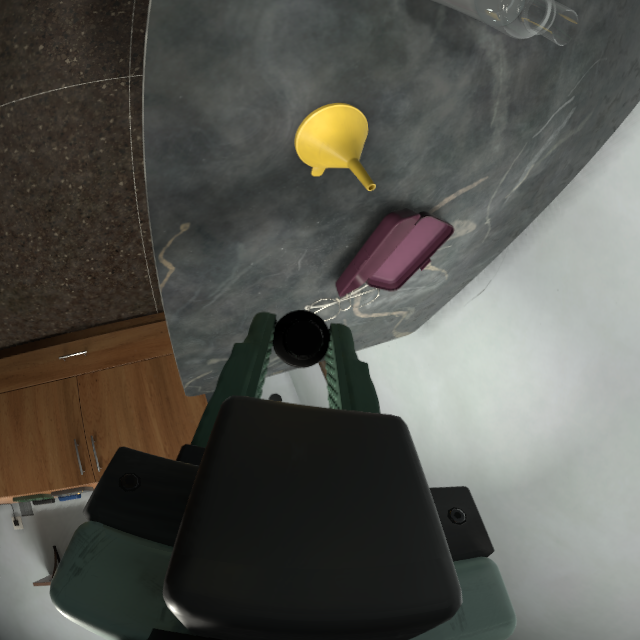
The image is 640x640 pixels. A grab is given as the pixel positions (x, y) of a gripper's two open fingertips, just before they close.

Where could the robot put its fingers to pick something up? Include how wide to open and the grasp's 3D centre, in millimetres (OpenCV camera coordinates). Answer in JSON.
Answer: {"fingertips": [[324, 177], [378, 147]], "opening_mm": 47, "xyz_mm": [23, -116, 213]}

